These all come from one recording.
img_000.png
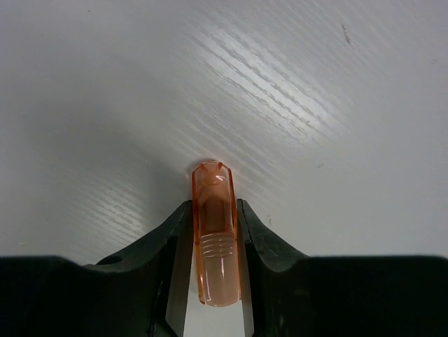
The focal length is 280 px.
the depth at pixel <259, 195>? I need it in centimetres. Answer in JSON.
{"value_cm": 16.0}
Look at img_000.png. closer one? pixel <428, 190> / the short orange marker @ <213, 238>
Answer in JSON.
{"value": "short orange marker @ <213, 238>"}
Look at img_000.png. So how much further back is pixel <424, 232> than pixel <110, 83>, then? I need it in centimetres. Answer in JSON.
{"value_cm": 7.0}
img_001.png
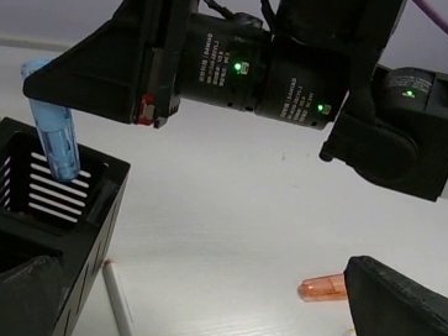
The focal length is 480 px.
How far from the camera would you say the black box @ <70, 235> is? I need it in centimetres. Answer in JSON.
{"value_cm": 32.6}
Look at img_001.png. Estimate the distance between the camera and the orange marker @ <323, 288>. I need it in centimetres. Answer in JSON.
{"value_cm": 52.6}
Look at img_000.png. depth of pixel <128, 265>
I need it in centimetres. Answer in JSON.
{"value_cm": 6.7}
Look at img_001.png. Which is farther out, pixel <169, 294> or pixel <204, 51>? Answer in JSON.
{"value": "pixel <169, 294>"}
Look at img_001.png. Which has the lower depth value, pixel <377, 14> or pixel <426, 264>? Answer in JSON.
{"value": "pixel <377, 14>"}
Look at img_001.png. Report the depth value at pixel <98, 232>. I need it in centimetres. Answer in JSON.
{"value_cm": 33.8}
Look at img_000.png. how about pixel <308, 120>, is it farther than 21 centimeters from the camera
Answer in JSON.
{"value": false}
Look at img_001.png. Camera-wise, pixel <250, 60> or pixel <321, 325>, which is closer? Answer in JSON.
{"value": "pixel <250, 60>"}
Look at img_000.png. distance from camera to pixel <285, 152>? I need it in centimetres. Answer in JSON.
{"value_cm": 15.7}
